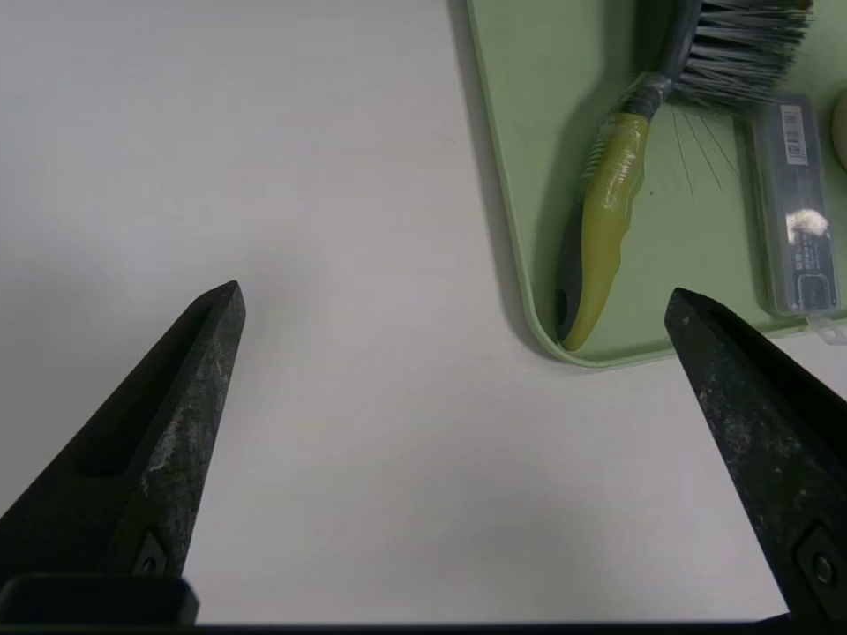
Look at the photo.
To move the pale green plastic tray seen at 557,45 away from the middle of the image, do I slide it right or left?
Right.
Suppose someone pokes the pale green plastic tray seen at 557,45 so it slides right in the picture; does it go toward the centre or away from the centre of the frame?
Away from the centre.
